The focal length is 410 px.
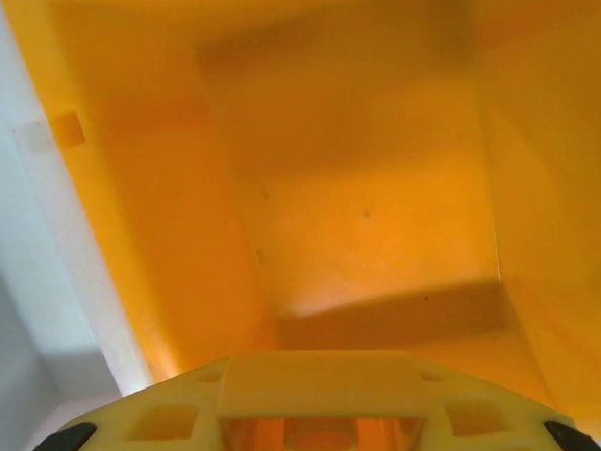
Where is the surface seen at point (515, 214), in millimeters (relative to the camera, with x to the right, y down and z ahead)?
(71, -4, 133)

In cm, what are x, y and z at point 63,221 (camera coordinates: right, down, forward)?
(-5.5, -0.1, 9.5)

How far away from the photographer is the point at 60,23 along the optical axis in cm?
8.2

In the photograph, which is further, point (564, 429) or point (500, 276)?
point (500, 276)

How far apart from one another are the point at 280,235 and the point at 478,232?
0.080 metres

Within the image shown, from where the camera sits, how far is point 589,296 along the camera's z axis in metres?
0.098

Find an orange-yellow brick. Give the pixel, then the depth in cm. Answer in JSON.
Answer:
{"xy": [316, 407], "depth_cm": 6.2}

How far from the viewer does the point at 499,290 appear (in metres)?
0.166

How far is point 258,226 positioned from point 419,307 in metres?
0.077

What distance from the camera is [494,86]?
129 mm

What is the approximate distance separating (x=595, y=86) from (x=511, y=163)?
0.044 metres

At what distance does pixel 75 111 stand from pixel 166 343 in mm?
57

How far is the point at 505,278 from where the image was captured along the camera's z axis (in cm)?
15.5

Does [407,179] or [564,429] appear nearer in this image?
[564,429]

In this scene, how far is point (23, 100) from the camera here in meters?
0.086

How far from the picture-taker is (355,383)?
6.6 centimetres

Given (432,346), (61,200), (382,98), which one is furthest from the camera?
(432,346)

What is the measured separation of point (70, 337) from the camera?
20.1 cm
